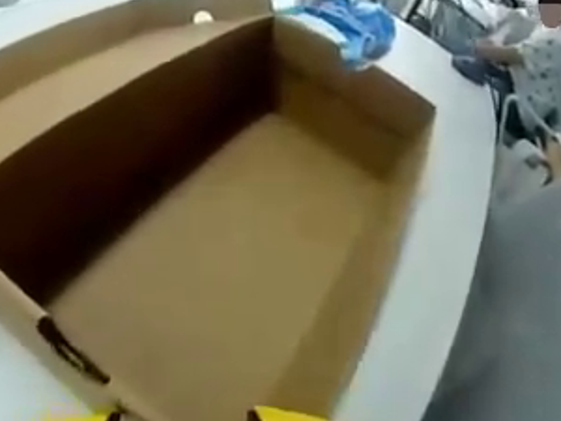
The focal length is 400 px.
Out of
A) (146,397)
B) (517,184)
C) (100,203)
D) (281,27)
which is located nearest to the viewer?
(146,397)

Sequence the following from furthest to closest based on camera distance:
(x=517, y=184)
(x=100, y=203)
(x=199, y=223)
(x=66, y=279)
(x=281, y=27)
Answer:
(x=517, y=184) → (x=281, y=27) → (x=199, y=223) → (x=100, y=203) → (x=66, y=279)

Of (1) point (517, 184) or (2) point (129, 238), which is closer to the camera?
(2) point (129, 238)

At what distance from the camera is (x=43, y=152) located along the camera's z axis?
15.9 cm

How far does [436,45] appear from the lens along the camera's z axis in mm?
782

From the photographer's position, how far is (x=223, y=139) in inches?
12.20

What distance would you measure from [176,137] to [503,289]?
1.044 feet

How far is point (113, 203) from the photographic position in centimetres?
22.8

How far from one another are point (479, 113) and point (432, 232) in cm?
39.2

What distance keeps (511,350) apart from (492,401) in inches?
1.84

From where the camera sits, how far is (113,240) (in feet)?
0.718

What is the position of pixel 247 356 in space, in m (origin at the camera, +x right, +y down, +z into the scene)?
(-0.016, 0.080, 0.207)

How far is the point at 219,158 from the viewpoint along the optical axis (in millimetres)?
295

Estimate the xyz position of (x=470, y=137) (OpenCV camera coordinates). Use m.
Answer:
(0.283, -0.107, 0.525)

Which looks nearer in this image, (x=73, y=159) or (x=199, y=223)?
(x=73, y=159)

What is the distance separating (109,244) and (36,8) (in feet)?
1.171

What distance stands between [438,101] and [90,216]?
20.62 inches

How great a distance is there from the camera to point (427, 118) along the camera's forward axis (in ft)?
0.970

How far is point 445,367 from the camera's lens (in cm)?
28.5

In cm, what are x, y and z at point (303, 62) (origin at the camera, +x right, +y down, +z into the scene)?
(2.4, -12.3, 31.6)

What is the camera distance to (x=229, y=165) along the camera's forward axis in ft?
0.966

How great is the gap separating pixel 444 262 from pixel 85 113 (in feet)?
0.987

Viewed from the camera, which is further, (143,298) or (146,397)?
(143,298)
